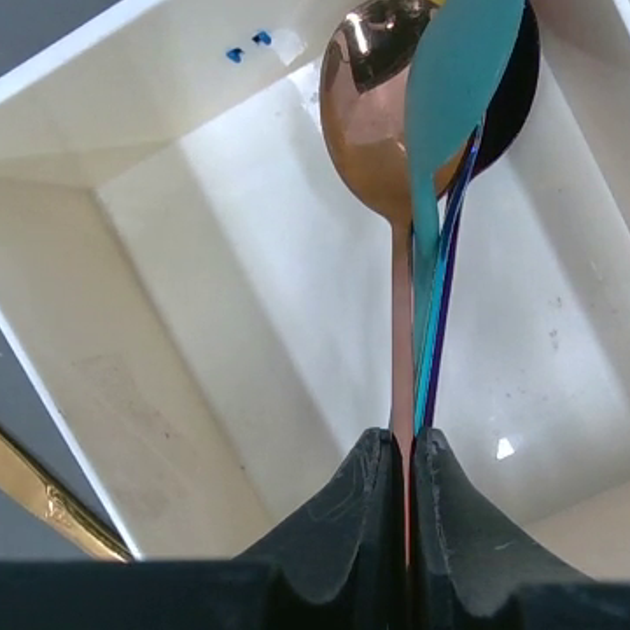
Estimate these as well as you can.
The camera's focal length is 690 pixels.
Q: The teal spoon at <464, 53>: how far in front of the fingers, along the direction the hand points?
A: About 5.8 cm
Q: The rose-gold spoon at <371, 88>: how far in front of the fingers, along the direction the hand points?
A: About 6.7 cm
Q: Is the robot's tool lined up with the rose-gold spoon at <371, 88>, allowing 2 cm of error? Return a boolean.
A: False
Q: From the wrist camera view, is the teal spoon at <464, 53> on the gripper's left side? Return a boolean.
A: False
